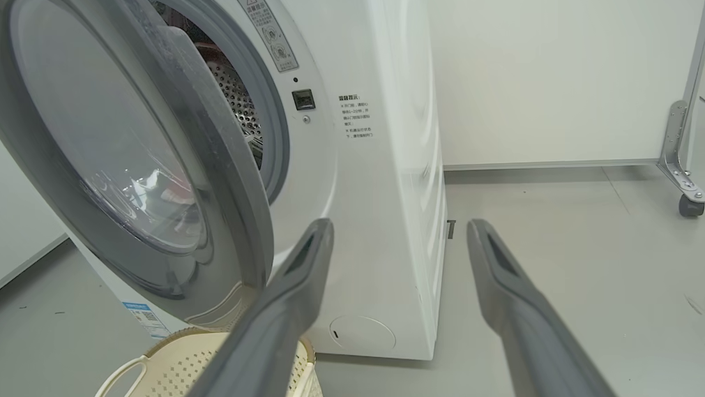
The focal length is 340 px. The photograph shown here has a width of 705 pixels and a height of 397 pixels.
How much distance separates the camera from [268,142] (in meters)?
0.412

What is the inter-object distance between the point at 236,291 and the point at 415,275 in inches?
8.81

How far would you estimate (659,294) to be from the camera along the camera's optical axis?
52.6 centimetres

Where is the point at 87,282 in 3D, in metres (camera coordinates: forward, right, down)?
(1.034, -0.770, 0.245)

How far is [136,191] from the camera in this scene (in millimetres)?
538

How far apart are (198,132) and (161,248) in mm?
327

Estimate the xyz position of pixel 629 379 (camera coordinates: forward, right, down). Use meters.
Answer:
(0.422, 0.393, 0.256)

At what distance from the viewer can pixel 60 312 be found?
919 millimetres

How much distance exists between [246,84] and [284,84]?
4.8cm

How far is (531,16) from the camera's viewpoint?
74.1 centimetres

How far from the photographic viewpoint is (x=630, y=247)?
642 mm

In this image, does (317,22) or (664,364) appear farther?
(664,364)

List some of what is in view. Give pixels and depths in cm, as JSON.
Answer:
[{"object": "door", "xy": [107, 150], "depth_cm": 52.3}, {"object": "basket", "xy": [148, 393], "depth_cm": 50.5}, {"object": "washing machine", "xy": [386, 155], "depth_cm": 36.0}]

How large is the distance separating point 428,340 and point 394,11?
17.35 inches

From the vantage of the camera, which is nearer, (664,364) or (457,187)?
(664,364)

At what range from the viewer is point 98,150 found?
519 mm

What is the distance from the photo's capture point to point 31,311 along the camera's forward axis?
95.2cm

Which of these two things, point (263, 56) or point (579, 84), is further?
point (579, 84)
